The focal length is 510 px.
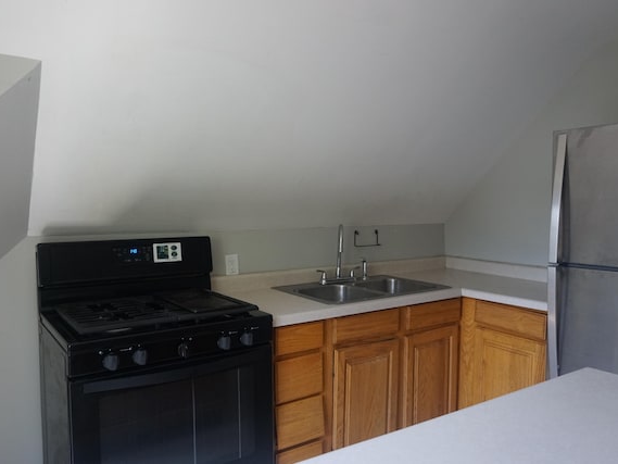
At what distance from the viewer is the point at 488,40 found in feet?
7.10

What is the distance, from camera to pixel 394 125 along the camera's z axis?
2390 mm

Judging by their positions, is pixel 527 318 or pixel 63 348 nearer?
pixel 63 348

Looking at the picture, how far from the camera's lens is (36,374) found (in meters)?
2.04

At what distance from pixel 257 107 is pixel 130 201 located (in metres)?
0.66

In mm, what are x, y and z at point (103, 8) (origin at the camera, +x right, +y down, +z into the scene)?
(-550, -599, 1368)

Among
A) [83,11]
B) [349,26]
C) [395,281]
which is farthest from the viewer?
[395,281]

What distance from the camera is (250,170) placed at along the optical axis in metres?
2.26

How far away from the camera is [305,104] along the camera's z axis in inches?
80.4

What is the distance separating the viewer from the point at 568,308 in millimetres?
2140

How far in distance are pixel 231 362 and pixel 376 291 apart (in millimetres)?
1059

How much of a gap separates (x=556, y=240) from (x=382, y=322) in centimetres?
80

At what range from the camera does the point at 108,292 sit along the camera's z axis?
2127mm

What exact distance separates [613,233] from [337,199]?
127cm

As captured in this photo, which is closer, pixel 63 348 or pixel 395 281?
pixel 63 348

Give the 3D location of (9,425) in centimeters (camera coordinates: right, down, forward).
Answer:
(-118, 76, 200)

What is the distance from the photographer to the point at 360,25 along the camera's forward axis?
180 cm

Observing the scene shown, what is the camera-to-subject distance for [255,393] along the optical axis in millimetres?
1880

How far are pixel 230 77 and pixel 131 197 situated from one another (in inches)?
26.6

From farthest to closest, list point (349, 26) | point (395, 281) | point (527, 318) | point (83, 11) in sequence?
point (395, 281)
point (527, 318)
point (349, 26)
point (83, 11)

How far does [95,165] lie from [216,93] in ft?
1.70

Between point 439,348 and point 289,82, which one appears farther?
point 439,348

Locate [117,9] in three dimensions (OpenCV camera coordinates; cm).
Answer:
(-52, -61, 139)
